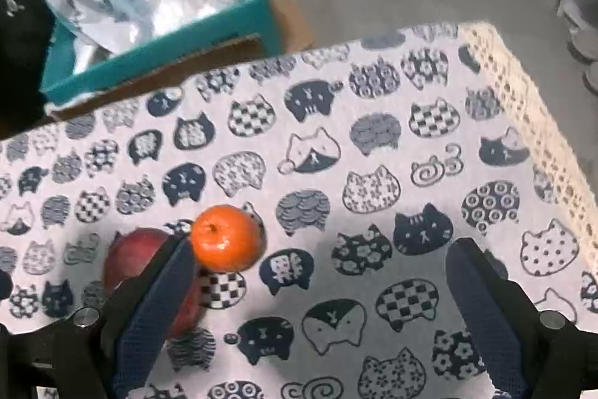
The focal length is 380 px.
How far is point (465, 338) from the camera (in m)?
0.20
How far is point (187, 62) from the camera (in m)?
0.47
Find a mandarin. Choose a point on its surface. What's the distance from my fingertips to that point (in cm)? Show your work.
Where the fingertips would meet: at (322, 248), depth ≈ 12.9 cm
Mandarin: at (226, 238), depth ≈ 22.7 cm
Forward = object depth - fingertip depth = 22.7 - 12.9 = 9.8 cm
Right of the fingertips ≈ -6.0 cm
Down from the fingertips ≈ 2.3 cm
Total distance = √(forward² + right² + down²) = √(9.8² + (-6.0)² + 2.3²) = 11.7 cm
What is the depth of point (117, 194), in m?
0.30
